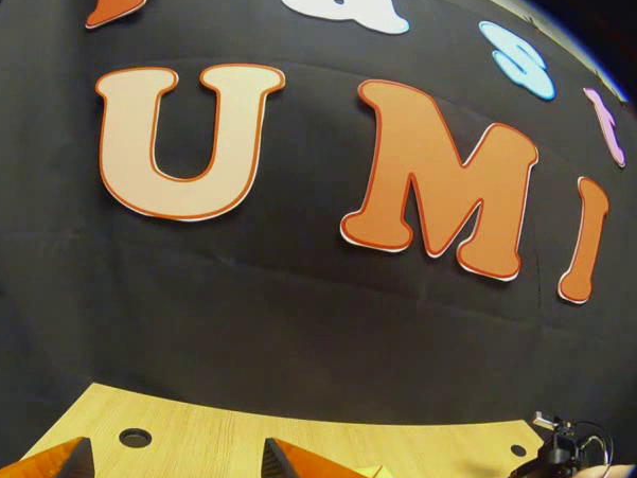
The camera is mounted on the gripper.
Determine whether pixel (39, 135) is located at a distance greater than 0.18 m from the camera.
Yes.
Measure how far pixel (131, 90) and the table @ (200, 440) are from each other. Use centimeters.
~67.9 cm.
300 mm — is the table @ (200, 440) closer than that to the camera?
No.
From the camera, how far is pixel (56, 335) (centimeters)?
~46.5 cm.
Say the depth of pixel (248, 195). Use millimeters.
~512 mm.
